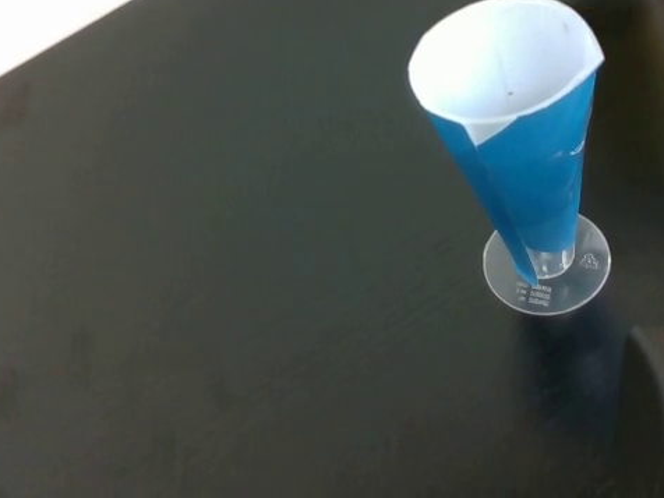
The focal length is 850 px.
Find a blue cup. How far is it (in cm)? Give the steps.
Location: (504, 69)
Edge pixels: (461, 169), (591, 93)
Size in pixels = sqrt((591 - 461)^2 + (169 - 93)^2) = 151 px
Physical size ≈ 5.1 cm
Distance from the camera = focal length * physical size / size in pixels = 850 * 5.1 / 151 = 28.7 cm
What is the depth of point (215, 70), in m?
0.511
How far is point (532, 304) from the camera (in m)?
0.354
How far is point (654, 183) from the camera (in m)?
0.376
